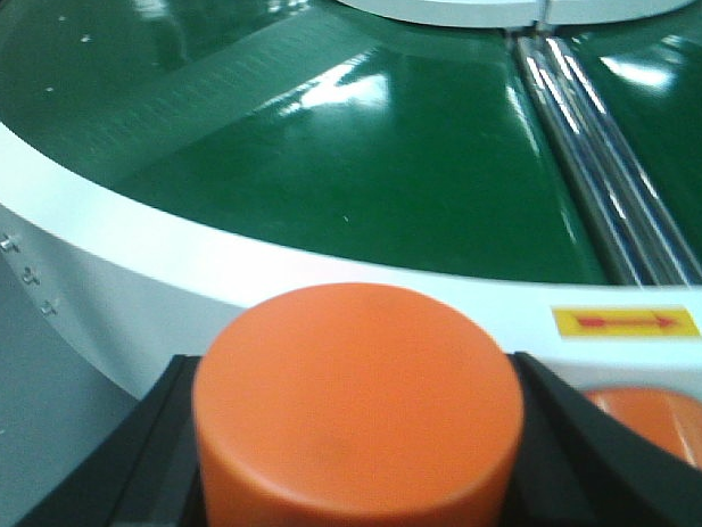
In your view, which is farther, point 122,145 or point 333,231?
point 122,145

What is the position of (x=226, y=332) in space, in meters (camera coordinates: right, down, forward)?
(-0.020, 0.011, 0.093)

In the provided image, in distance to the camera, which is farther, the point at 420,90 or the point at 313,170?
the point at 420,90

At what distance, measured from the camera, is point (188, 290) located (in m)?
0.369

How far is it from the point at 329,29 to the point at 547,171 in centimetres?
40.0

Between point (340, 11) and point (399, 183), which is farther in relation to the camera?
point (340, 11)

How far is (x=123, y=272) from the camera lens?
393 millimetres

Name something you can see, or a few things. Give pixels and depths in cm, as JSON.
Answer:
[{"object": "orange capacitor", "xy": [357, 405], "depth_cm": 7.8}, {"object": "dark green belt", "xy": [330, 139], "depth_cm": 57.3}, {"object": "orange guard panel", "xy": [653, 422], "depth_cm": 31.1}]

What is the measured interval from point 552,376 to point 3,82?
77.3 centimetres

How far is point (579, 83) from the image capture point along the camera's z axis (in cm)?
64.1

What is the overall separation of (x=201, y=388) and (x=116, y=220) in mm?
370

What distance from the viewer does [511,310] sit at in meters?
0.345

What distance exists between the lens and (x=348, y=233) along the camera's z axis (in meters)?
0.470

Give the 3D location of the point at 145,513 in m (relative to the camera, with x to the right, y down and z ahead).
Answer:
(-0.027, 0.032, 0.074)

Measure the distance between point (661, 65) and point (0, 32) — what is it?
878 millimetres

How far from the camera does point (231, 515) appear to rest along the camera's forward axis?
2.87 inches

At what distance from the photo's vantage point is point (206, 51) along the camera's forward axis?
2.379ft

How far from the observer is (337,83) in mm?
658
